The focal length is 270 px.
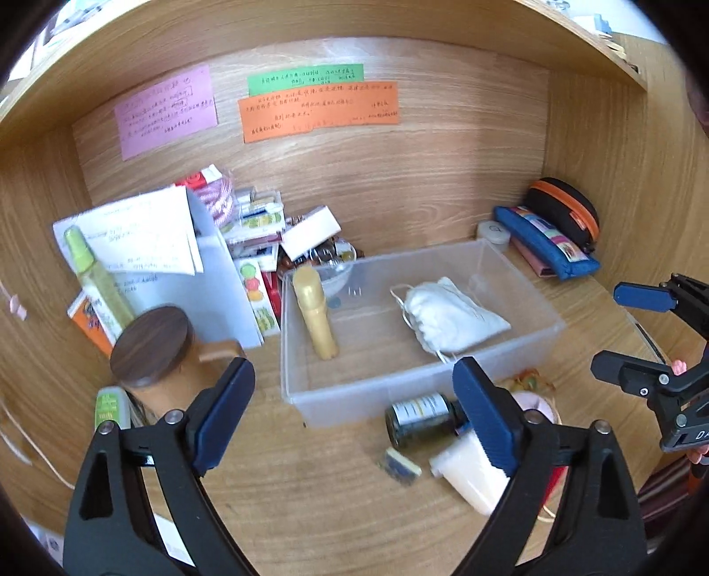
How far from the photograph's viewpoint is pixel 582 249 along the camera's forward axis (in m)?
0.327

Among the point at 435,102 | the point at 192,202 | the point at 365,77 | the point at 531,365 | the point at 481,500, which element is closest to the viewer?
the point at 481,500

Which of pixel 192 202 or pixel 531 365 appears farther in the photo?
pixel 531 365

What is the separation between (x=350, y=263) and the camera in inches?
12.03

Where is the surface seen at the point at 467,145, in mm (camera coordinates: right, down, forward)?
(179, -224, 363)

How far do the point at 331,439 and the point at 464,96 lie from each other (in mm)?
473

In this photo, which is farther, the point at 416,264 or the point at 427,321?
the point at 416,264

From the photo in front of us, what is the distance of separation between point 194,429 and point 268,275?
247mm

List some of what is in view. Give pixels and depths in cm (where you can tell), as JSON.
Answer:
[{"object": "wooden-lidded mug", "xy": [155, 355], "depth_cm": 16.2}, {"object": "cream tube", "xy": [470, 476], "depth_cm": 14.2}, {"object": "dark green bottle", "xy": [419, 419], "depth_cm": 19.1}, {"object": "clear plastic bin", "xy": [527, 341]}, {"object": "gold bottle", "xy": [316, 317], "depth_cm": 24.8}, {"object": "white cloth pouch", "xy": [452, 317], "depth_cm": 25.5}]

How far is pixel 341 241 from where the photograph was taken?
0.371 metres

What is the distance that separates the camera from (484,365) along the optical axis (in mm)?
206

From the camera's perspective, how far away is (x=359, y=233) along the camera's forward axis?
41.2cm

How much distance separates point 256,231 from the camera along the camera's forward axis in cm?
25.8

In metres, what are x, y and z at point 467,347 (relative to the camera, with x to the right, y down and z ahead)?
(0.117, 0.062, 0.260)

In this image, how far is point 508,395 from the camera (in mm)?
76

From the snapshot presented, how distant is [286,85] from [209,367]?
0.321 m

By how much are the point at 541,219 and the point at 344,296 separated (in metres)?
0.360

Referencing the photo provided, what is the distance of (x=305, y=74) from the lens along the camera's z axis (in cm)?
25.4
